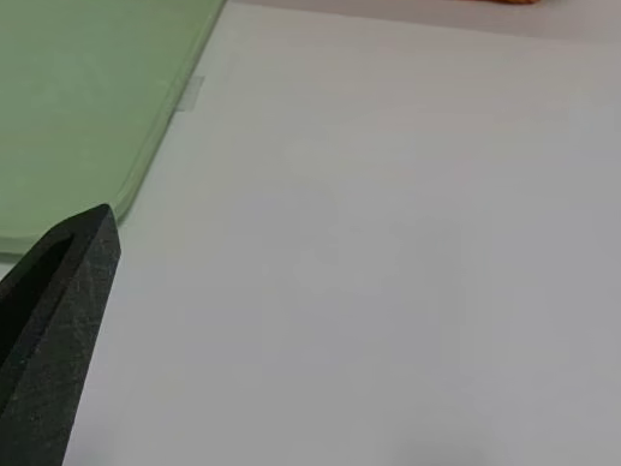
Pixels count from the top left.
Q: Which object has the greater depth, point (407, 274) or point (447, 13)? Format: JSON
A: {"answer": "point (447, 13)"}
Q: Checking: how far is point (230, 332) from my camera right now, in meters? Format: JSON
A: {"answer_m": 0.243}
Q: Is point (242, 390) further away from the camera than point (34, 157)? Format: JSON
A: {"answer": false}
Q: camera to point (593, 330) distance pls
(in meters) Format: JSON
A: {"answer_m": 0.253}
